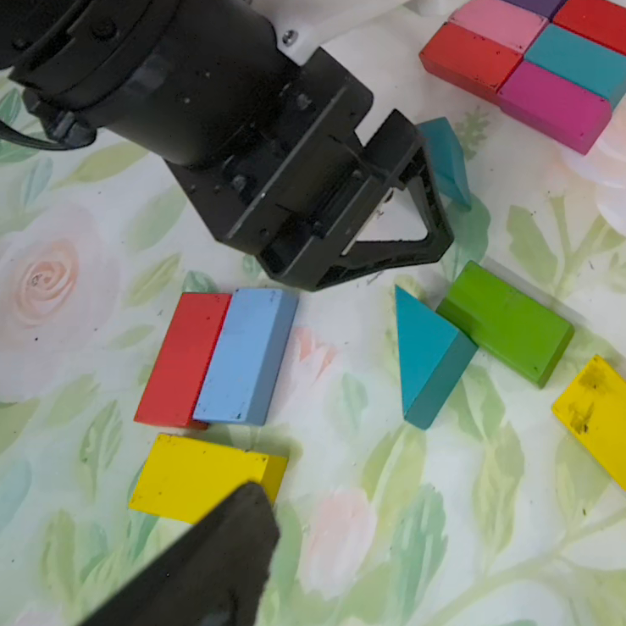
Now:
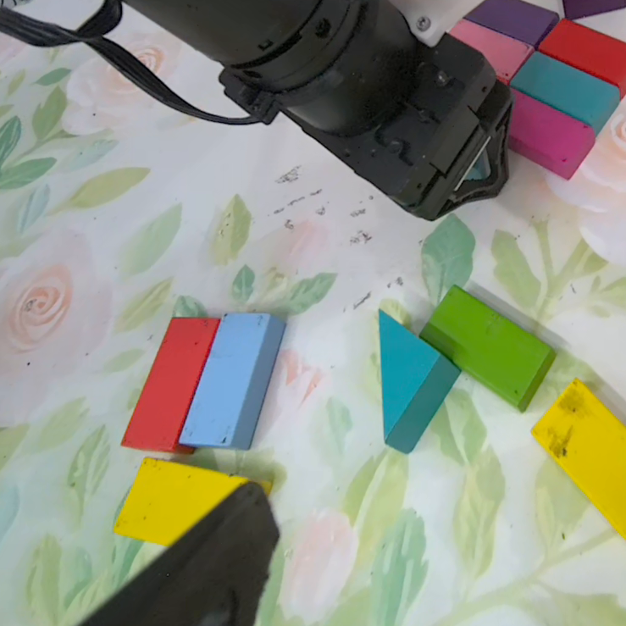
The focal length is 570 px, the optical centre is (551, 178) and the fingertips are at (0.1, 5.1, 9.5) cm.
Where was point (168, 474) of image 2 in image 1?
[182, 450]
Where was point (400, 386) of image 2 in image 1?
[418, 362]
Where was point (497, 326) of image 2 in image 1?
[515, 302]
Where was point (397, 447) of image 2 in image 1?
[415, 423]
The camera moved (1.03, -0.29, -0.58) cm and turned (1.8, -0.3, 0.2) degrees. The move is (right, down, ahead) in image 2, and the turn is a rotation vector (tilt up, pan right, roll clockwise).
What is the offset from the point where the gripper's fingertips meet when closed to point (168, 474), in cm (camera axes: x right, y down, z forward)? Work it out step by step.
Match in image 1: (182, 450)
Lens distortion: small, but non-square pixels can throw off triangulation
Depth by eye ≈ 25.8 cm
Right of the camera ≈ -17.4 cm
Down from the camera ≈ 12.5 cm
Offset = (right, down, depth) - fingertips = (-17.4, 12.5, 25.8) - (0.1, 5.1, 9.5) = (-17.5, 7.4, 16.3) cm
Between the fingers? no
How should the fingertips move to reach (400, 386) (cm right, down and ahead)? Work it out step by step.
Match in image 1: (418, 362)
Lens distortion: small
Corrected for the turn = (418, 362) rotated by (-1.8, 0.3, -0.2) degrees = (420, 382)
Disparity in x = 420 - 400 = 20 px
Pixels from centre = 420 - 551 = -131 px
Depth = (focal length · move right - pixels from centre · move ahead) / disparity = (570 · 1.03 - (-131) · (-0.58)) / 20 = (587.1 - 75.98) / 20 = 511.12 / 20 = 25.6 cm
Right of the camera ≈ -6.8 cm
Down from the camera ≈ 8.7 cm
Offset = (right, down, depth) - fingertips = (-6.8, 8.7, 25.6) - (0.1, 5.1, 9.5) = (-6.9, 3.6, 16.1) cm
Between the fingers? no
